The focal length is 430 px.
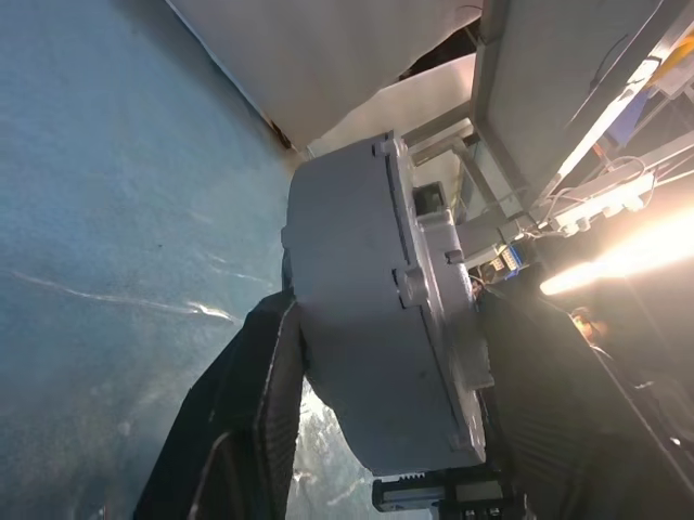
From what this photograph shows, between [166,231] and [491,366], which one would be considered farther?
[166,231]

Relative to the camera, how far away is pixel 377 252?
0.092m

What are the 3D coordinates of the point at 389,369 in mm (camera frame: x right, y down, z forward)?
(8, 22, 90)

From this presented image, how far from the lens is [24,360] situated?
4.83 inches

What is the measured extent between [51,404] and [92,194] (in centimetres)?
10.6

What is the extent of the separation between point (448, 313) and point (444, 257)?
0.52 inches

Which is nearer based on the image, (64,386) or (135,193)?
(64,386)

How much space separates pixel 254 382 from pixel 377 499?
0.139m

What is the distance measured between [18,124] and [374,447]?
18.7cm

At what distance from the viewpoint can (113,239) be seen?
19.2cm

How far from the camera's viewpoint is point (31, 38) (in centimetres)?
20.9

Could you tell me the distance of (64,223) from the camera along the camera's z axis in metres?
0.166

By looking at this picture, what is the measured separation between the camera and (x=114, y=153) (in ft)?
0.755

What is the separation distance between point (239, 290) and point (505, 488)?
20.2 centimetres

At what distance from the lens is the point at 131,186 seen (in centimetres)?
23.1

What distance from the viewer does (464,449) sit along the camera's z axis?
95mm

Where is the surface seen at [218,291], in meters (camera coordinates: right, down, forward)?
(-0.083, 0.018, 0.267)

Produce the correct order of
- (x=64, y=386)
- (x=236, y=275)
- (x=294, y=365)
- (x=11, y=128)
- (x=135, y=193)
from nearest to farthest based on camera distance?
(x=294, y=365), (x=64, y=386), (x=11, y=128), (x=135, y=193), (x=236, y=275)

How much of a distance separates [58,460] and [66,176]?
122 mm

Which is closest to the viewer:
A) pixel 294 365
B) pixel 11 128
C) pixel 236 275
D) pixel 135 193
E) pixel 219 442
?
pixel 219 442

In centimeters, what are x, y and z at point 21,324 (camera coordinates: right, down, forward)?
(-10.0, 1.8, 12.7)

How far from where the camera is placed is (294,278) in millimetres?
96
